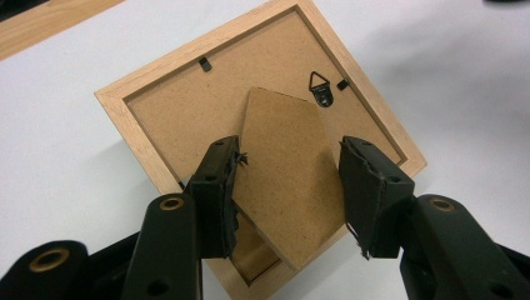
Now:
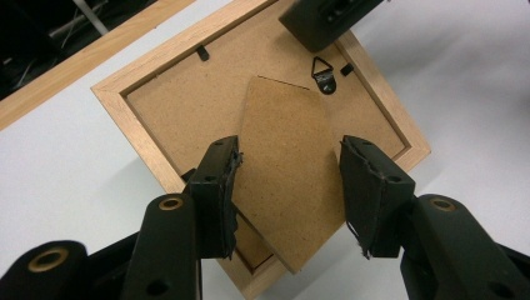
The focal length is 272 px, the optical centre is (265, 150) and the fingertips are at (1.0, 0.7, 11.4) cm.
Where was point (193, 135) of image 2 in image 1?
[192, 142]
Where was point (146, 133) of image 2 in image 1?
[147, 138]
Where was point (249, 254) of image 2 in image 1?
[245, 265]
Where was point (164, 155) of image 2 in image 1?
[163, 161]
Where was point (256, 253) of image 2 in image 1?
[253, 264]
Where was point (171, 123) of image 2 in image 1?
[172, 129]
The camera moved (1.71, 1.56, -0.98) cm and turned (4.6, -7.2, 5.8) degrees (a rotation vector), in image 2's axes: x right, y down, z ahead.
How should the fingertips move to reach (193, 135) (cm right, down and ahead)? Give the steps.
In image 1: (192, 142)
Lens distortion: small
Without the rotation = (192, 142) rotated by (-4.6, 7.2, -5.8) degrees = (228, 169)
Shift in x = 228 - 193 = 35 px
Pixels from centre = 228 - 265 = -37 px
Depth = (focal length * move right - pixels from centre * move ahead) / shift = (272 * 1.71 - (-37) * (-0.98)) / 35 = (465.12 - 36.26) / 35 = 428.86 / 35 = 12.3 cm
Right of the camera = (x - centre x) * depth / focal length = (193 - 265) * 12.3 / 272 = -3.3 cm
Down from the camera = (y - centre y) * depth / focal length = (135 - 150) * 12.3 / 272 = -0.7 cm
From the fingertips = (right, down, depth) - fingertips = (-3.3, -0.7, 12.3) - (1.0, 0.7, 11.4) = (-4.3, -1.4, 0.9) cm
Between the fingers? maybe
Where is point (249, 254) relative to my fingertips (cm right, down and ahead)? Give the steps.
In image 1: (245, 265)
Lens distortion: small
Without the rotation = (245, 265) rotated by (-4.6, 7.2, -5.8) degrees = (292, 292)
Shift in x = 292 - 249 = 43 px
Pixels from centre = 292 - 265 = 27 px
Depth = (focal length * move right - pixels from centre * move ahead) / shift = (272 * 1.71 - 27 * (-0.98)) / 43 = (465.12 - (-26.46)) / 43 = 491.58 / 43 = 11.4 cm
Right of the camera = (x - centre x) * depth / focal length = (249 - 265) * 11.4 / 272 = -0.7 cm
Down from the camera = (y - centre y) * depth / focal length = (254 - 150) * 11.4 / 272 = 4.4 cm
From the fingertips = (right, down, depth) - fingertips = (-0.7, 4.4, 11.4) - (1.0, 0.7, 11.4) = (-1.7, 3.7, 0.0) cm
Between the fingers? no
